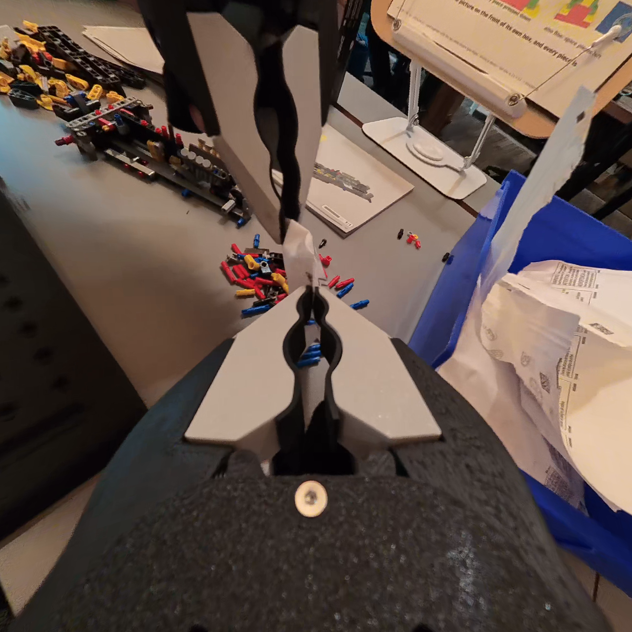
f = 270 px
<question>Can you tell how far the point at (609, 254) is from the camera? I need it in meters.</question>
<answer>~0.289 meters</answer>
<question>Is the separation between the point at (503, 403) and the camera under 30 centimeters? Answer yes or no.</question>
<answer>yes</answer>
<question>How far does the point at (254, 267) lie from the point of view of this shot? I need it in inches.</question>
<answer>~9.6 inches</answer>
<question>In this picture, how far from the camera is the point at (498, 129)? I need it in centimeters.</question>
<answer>~297.0 centimeters</answer>
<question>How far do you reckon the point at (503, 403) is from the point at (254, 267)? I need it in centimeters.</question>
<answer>~22.9 centimeters</answer>
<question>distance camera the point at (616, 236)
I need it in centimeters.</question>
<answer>~27.8 centimeters</answer>
